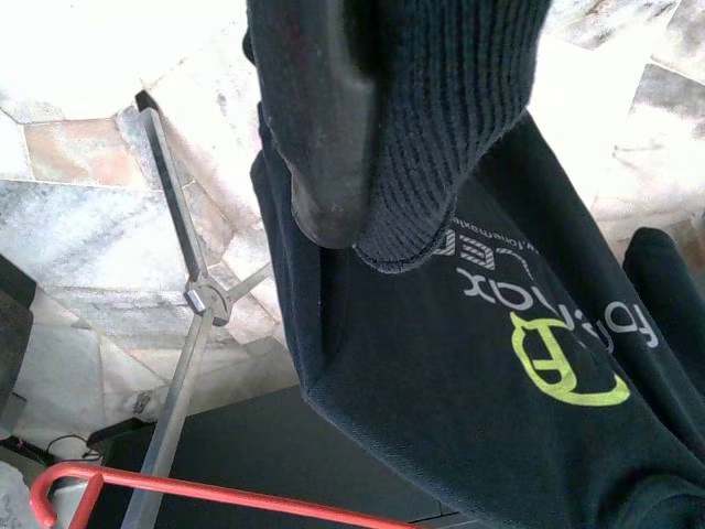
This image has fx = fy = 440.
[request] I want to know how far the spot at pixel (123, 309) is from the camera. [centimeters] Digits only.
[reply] 103.3
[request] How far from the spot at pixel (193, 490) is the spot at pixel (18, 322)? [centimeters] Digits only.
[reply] 78.2
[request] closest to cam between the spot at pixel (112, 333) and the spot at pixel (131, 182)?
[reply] spot at pixel (131, 182)
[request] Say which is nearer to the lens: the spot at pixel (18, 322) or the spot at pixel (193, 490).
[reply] spot at pixel (193, 490)
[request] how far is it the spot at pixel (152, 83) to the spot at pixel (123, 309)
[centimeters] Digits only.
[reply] 55.8
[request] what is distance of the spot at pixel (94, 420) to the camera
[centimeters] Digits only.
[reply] 134.6
